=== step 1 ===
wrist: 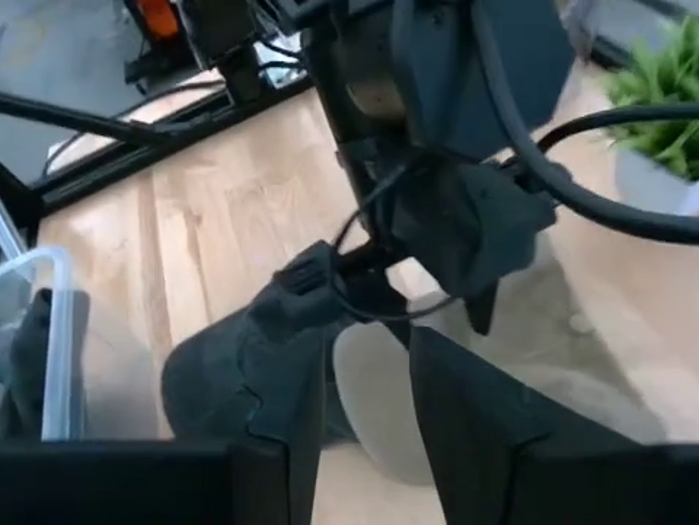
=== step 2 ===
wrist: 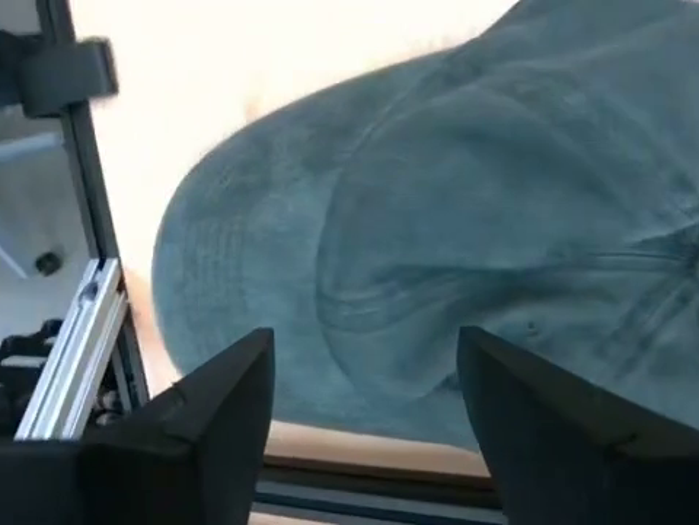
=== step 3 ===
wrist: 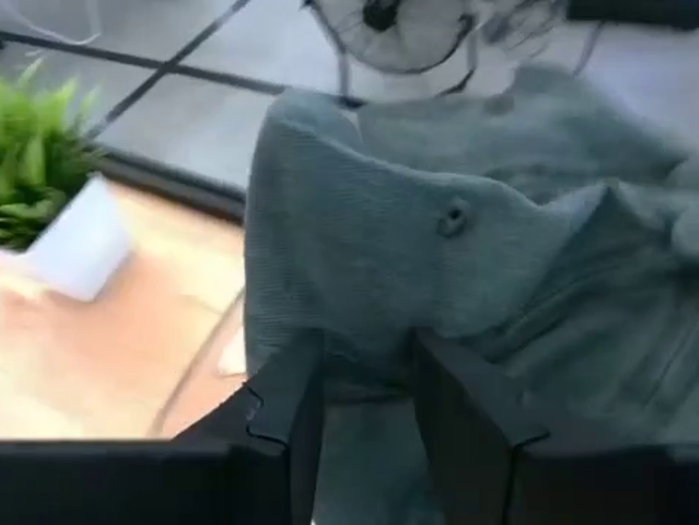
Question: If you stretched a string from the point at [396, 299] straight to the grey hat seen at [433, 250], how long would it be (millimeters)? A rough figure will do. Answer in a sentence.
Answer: From the point at [396, 299] to the grey hat seen at [433, 250] it is 15 mm.

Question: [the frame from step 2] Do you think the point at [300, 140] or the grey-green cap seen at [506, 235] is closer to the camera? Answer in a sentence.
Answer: Of the two, the point at [300, 140] and the grey-green cap seen at [506, 235], the one nearest the camera is the grey-green cap seen at [506, 235].

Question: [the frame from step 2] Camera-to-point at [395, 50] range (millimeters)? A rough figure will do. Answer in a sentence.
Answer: The point at [395, 50] has a depth from the camera of 186 mm.

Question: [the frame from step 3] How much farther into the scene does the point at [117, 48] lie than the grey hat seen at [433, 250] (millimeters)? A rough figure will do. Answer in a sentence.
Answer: Relative to the camera, the point at [117, 48] is deeper than the grey hat seen at [433, 250] by 2274 mm.

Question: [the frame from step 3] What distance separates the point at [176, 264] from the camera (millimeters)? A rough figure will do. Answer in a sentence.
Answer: The z-distance from the camera to the point at [176, 264] is 318 mm.

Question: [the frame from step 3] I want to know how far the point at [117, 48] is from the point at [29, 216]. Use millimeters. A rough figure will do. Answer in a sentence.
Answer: From the point at [117, 48] to the point at [29, 216] it is 2633 mm.

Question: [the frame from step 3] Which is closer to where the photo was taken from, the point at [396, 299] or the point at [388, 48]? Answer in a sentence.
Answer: Measured from the camera, the closer of the point at [396, 299] and the point at [388, 48] is the point at [396, 299].

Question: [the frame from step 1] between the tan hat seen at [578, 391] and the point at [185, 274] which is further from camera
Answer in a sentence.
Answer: Between the tan hat seen at [578, 391] and the point at [185, 274], the greater distance from the camera belongs to the point at [185, 274].

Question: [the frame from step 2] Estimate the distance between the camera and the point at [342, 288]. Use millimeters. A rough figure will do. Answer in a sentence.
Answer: The point at [342, 288] lies at roughly 169 mm from the camera.

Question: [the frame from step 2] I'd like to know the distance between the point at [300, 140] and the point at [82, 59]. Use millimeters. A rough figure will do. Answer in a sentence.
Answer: Between the point at [300, 140] and the point at [82, 59], the distance is 125 mm.

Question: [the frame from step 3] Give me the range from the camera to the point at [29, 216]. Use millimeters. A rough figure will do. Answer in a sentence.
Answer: The camera sees the point at [29, 216] at a depth of 238 mm.

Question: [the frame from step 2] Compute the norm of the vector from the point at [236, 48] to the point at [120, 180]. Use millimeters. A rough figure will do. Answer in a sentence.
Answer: The point at [236, 48] and the point at [120, 180] sit about 90 mm from each other.

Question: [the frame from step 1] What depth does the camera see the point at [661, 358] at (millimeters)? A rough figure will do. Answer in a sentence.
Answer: Along the camera's viewing axis, the point at [661, 358] is 349 mm out.

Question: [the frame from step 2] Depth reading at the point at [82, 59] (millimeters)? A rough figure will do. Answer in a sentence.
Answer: The point at [82, 59] appears at a camera distance of 216 mm.

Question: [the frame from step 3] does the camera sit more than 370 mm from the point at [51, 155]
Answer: nope

